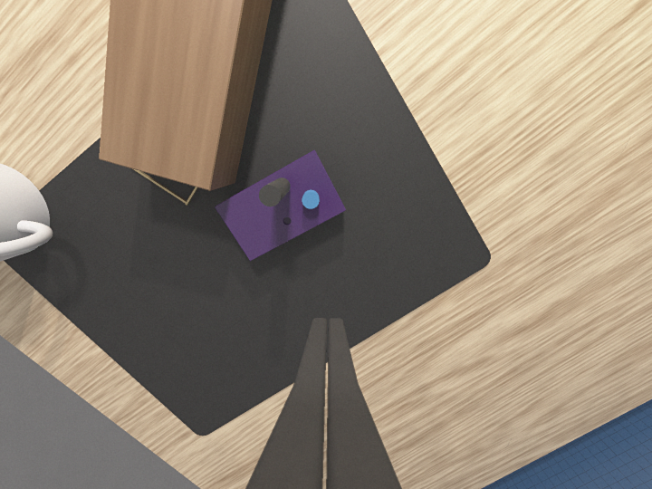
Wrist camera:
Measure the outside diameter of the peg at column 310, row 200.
0.5 in
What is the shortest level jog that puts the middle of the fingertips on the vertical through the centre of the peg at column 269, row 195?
2.5 in
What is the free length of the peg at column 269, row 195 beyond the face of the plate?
2.5 in
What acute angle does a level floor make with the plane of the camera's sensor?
17 deg
